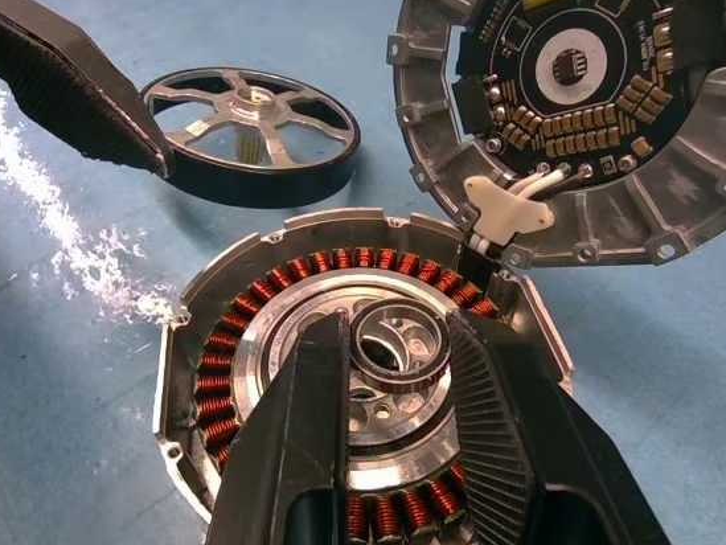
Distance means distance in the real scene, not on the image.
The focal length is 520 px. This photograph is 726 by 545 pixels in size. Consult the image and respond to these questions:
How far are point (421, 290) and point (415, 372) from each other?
2.7 centimetres

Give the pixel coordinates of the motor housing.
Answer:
(357, 388)

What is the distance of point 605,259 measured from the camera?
0.414 ft

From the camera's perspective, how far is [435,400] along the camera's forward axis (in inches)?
4.80

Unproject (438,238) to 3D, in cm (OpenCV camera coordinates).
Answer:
(2.2, -1.0, 15.3)

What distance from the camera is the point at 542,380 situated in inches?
3.06

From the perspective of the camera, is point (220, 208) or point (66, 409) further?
point (220, 208)

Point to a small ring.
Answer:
(397, 345)

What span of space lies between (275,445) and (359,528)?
52 mm

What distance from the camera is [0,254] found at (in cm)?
19.3

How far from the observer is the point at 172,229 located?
201mm

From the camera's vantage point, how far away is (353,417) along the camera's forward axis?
12.0 centimetres

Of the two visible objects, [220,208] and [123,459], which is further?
[220,208]

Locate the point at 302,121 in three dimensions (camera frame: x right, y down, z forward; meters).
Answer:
(-0.024, -0.061, 0.207)

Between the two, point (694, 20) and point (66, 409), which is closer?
point (694, 20)

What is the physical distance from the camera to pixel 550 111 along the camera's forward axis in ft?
0.420

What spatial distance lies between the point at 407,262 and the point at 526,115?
5.0cm

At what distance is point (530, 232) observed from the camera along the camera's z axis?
0.136 m

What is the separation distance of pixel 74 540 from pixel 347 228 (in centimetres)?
11.1
